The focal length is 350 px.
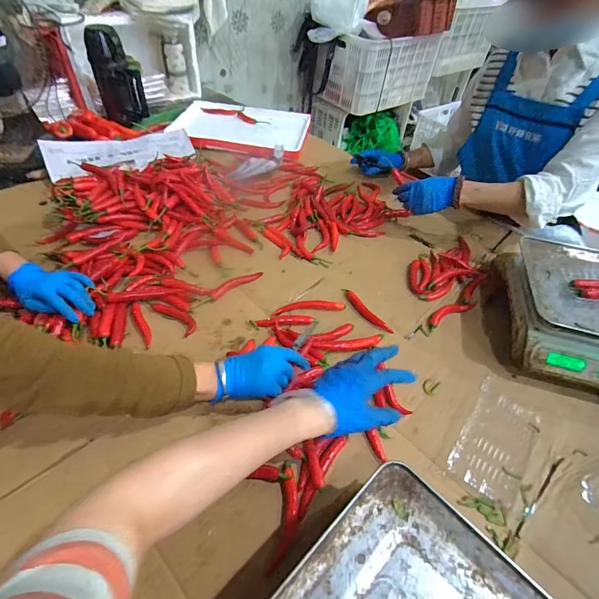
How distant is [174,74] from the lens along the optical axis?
1.441 metres

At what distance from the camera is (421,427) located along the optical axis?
0.553 m

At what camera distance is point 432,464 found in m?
0.529

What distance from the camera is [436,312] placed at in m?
0.722

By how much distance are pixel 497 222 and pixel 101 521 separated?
106.4 centimetres

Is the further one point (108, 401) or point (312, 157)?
point (312, 157)

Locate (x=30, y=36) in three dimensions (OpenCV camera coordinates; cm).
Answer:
(-78.8, -76.9, 103.7)

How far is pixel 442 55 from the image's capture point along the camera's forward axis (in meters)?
2.119

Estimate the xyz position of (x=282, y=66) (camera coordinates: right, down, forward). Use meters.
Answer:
(-0.091, -1.275, 1.941)

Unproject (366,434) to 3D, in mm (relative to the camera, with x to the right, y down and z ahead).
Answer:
(102, 206, 540)

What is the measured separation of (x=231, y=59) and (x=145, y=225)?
1295 mm

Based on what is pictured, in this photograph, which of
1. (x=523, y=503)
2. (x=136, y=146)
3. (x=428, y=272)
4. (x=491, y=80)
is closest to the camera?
(x=523, y=503)

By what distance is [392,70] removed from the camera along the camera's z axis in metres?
1.858

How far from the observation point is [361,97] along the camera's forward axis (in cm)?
184.0

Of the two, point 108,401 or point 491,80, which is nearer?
point 108,401

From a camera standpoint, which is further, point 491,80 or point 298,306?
point 491,80

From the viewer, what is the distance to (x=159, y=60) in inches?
54.92

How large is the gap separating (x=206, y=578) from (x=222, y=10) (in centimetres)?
191.0

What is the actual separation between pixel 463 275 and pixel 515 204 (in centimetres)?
17.9

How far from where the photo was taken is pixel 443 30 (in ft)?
6.230

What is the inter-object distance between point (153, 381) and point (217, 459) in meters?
0.150

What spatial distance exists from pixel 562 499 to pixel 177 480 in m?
0.524

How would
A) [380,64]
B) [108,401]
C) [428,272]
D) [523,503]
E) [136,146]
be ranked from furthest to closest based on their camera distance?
[380,64] > [136,146] > [428,272] > [523,503] > [108,401]
